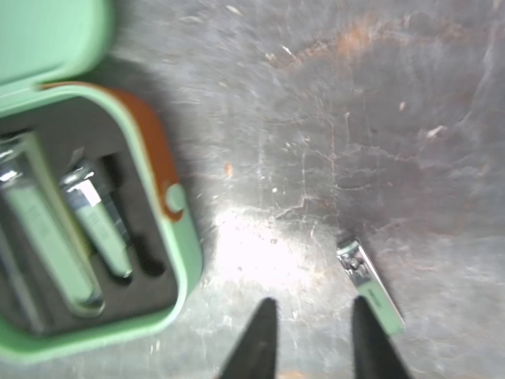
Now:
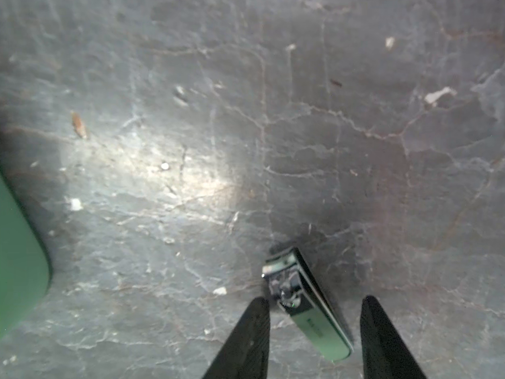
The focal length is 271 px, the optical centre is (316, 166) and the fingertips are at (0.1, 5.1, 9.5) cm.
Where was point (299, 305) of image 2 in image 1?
[363, 275]
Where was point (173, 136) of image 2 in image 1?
[281, 171]
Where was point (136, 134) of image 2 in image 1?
[259, 171]
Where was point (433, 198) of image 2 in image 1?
[444, 197]
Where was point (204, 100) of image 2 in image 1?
[299, 148]
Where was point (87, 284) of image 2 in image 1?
[217, 277]
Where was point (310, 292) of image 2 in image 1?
[369, 269]
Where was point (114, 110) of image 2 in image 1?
[249, 158]
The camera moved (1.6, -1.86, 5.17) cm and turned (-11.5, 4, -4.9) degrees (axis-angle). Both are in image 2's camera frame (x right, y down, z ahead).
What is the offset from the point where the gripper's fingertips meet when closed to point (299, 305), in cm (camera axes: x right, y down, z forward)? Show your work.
Same point in image 1: (363, 275)
Lens distortion: small
Corrected for the turn = (363, 275) rotated by (11.5, -4, 4.9) degrees = (335, 218)
Shift in y = 218 - 305 = -87 px
Pixels from centre = 218 - 166 = 52 px
Depth = (focal length * move down - pixels from centre * move ahead) / shift = (271 * (-1.86) - 52 * 5.17) / (-87) = (-504.06 - 268.84) / (-87) = -772.9 / (-87) = 8.9 cm
Right of the camera: about -0.5 cm
Down from the camera: about 4.2 cm
From the fingertips = (right, down, depth) - fingertips = (-0.5, 4.2, 8.9) - (0.1, 5.1, 9.5) = (-0.6, -0.9, -0.6) cm
Between the fingers? maybe
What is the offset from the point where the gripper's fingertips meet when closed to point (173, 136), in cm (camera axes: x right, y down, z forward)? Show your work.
Same point in image 1: (281, 171)
Lens distortion: small
Corrected for the turn = (281, 171) rotated by (11.5, -4, 4.9) degrees = (263, 112)
Shift in x = 263 - 173 = 90 px
Pixels from centre = 263 - 316 = -53 px
Depth = (focal length * move right - pixels from centre * move ahead) / shift = (271 * 1.6 - (-53) * 5.17) / 90 = (433.6 - (-274.01)) / 90 = 707.61 / 90 = 7.9 cm
Right of the camera = (x - centre x) * depth / focal length = (173 - 316) * 7.9 / 271 = -4.2 cm
Down from the camera = (y - centre y) * depth / focal length = (136 - 166) * 7.9 / 271 = -0.9 cm
From the fingertips = (right, down, depth) - fingertips = (-4.2, -0.9, 7.9) - (0.1, 5.1, 9.5) = (-4.3, -6.0, -1.6) cm
Between the fingers? no
